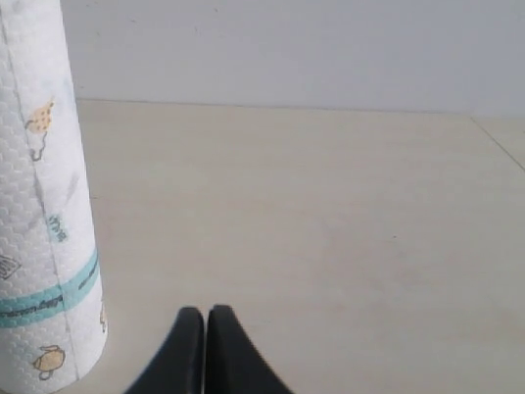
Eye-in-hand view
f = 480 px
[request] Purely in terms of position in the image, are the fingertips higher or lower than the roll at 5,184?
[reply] lower
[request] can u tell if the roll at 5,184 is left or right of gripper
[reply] left
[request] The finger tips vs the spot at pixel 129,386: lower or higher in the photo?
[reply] higher
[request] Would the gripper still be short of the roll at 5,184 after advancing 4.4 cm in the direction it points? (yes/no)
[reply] yes
